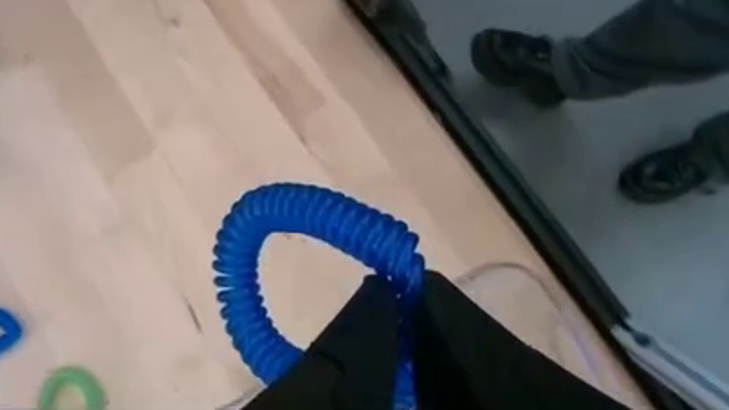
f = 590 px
In camera coordinates, the bright blue spring keychain at (x=293, y=255) has a depth of 17.0 in.
In camera coordinates, point (x=583, y=197) has a depth of 52.1 in.
In camera coordinates, point (x=244, y=401) has a depth of 16.0 in.
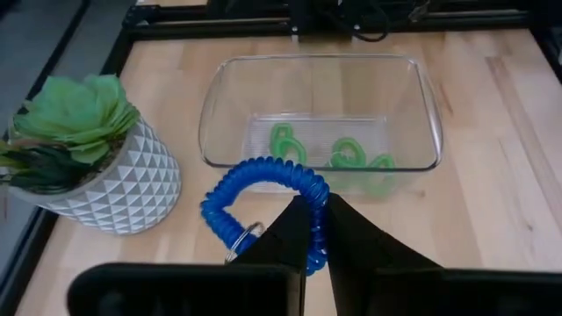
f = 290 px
In camera coordinates, point (x=97, y=103) has a depth of 10.2 in.
In camera coordinates, the keychain at (x=264, y=189) has a depth of 14.5 in.
In camera coordinates, point (x=349, y=255) has a depth of 2.6 in.
